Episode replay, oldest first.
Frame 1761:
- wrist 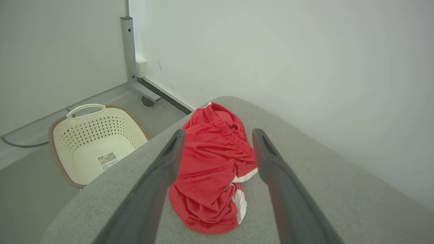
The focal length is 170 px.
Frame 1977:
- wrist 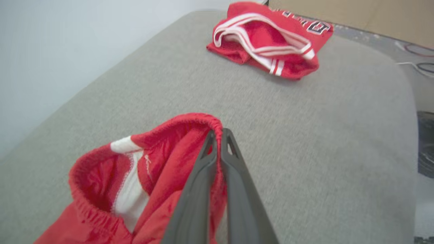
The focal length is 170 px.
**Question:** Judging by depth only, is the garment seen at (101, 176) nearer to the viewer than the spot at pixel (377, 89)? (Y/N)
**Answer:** Y

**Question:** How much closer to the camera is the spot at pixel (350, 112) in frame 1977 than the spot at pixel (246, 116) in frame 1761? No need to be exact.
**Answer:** 0.21 m

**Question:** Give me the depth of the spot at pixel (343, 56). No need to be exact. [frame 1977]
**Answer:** 0.27 m

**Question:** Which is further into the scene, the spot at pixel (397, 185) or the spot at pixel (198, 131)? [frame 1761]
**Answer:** the spot at pixel (397, 185)

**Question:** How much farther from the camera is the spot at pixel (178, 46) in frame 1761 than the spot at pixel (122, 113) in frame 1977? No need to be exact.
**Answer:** 0.48 m

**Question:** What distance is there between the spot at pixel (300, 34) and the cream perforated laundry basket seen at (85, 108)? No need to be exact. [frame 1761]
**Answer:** 0.74 m

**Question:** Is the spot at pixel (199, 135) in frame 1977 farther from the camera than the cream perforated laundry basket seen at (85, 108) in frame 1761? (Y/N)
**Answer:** N

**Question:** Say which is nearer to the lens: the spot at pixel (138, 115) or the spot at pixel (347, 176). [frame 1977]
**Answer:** the spot at pixel (347, 176)

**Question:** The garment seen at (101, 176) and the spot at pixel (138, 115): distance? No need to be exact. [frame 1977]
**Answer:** 0.10 m

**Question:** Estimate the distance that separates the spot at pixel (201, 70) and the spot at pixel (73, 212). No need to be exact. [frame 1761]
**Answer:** 0.61 m

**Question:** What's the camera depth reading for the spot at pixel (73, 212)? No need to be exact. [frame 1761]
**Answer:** 0.22 m

